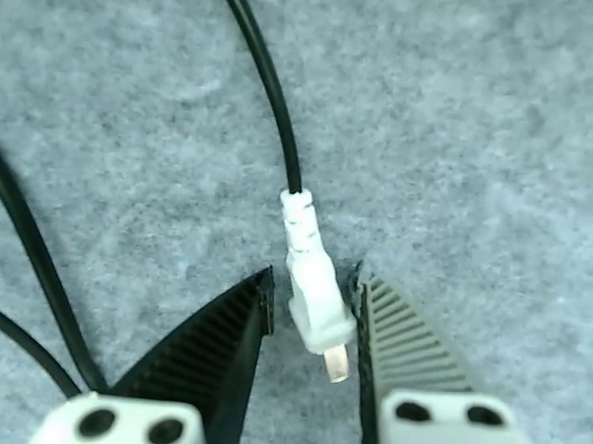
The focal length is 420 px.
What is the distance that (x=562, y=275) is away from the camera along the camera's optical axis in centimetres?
14.8

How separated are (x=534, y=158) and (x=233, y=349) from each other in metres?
0.107

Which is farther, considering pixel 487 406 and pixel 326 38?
pixel 326 38

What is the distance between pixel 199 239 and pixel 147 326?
0.043 metres

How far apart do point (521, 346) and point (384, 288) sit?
81 millimetres

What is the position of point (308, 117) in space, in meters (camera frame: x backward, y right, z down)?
(-0.129, 0.004, -0.033)

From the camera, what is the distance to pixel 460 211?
0.455 ft

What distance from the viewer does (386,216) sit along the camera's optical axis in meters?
0.141

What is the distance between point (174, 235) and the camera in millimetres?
141

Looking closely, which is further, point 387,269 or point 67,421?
point 387,269

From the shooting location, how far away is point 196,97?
0.124m

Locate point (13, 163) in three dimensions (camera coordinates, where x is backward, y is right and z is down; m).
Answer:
(-0.133, -0.090, -0.019)

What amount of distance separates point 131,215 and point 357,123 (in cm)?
7.9

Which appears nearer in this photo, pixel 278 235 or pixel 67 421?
pixel 67 421

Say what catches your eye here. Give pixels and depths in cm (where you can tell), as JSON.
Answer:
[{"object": "black cable", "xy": [273, 92]}, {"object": "white two-prong plug", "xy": [315, 296], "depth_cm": 12.3}]

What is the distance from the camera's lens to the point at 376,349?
0.305 ft

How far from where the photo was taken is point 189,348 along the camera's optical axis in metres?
0.096

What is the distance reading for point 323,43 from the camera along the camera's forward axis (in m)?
0.121
